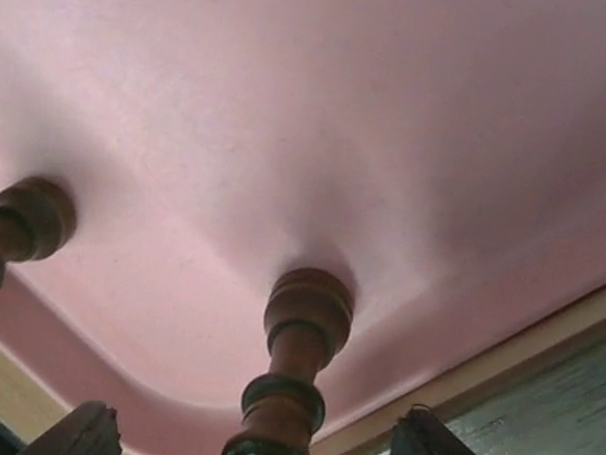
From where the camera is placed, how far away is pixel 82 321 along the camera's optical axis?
5.33 inches

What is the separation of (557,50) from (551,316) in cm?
4.2

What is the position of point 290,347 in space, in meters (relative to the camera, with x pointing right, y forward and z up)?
(-0.002, 0.104, -0.021)

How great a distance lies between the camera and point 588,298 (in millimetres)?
99

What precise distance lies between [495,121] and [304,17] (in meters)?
0.036

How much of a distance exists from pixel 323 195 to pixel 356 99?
0.74 inches

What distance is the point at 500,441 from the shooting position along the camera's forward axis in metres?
0.102

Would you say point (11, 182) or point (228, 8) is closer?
point (228, 8)

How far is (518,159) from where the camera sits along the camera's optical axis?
10.3 centimetres

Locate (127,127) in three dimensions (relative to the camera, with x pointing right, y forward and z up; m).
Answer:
(-0.034, 0.113, 0.019)

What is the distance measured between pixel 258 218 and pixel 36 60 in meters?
0.052

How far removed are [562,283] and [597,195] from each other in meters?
0.016

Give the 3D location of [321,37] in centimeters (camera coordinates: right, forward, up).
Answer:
(0.3, 10.1, 3.1)

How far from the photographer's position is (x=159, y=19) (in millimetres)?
104

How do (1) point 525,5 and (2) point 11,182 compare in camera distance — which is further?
(2) point 11,182

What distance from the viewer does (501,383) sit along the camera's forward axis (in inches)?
3.90

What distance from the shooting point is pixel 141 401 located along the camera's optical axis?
139 mm

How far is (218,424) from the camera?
0.447 feet

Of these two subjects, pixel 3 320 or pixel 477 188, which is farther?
pixel 3 320

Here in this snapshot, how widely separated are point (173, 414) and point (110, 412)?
53 mm

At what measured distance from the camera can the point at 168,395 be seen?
5.48 inches
